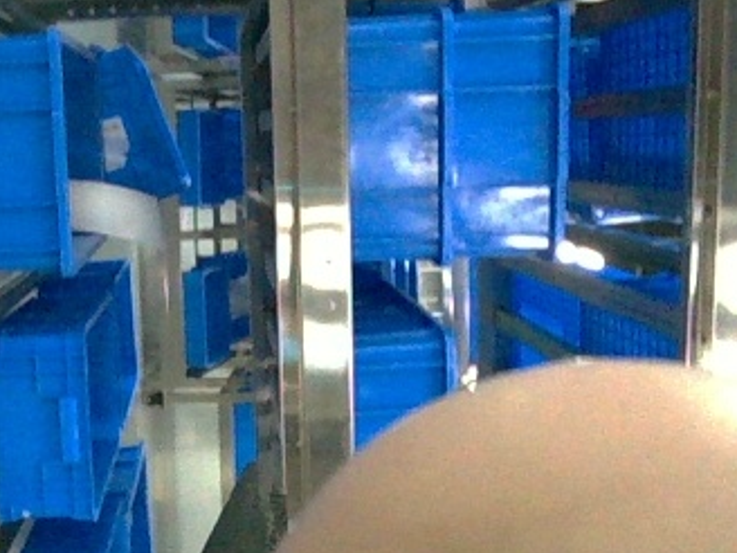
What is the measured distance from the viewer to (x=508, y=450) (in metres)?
0.10

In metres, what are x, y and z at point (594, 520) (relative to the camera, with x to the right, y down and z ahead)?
(0.022, 0.024, 0.093)

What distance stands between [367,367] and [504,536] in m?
1.21

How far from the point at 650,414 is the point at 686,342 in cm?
127.5

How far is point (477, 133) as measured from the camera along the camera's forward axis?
4.225ft

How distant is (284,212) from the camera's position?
123.3 centimetres

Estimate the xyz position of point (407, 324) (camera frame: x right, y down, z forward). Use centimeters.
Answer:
(5.4, 7.2, 136.2)

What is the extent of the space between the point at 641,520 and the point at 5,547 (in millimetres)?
1549

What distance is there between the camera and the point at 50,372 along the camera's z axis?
4.553 feet

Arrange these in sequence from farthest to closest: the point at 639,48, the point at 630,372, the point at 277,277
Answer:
the point at 639,48 → the point at 277,277 → the point at 630,372

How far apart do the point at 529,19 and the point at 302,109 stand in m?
0.33

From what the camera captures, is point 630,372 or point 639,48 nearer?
point 630,372

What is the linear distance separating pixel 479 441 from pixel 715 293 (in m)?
1.24

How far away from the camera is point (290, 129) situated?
1.23 m

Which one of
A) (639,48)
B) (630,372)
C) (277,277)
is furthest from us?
(639,48)

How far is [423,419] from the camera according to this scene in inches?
4.61

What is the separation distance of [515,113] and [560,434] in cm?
121.9

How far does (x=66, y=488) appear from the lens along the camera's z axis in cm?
141.5

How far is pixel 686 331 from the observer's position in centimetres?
130.9

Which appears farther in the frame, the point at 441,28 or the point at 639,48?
the point at 639,48

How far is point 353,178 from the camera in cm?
128.5

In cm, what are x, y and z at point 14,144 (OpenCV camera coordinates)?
(-50.5, -18.9, 124.6)
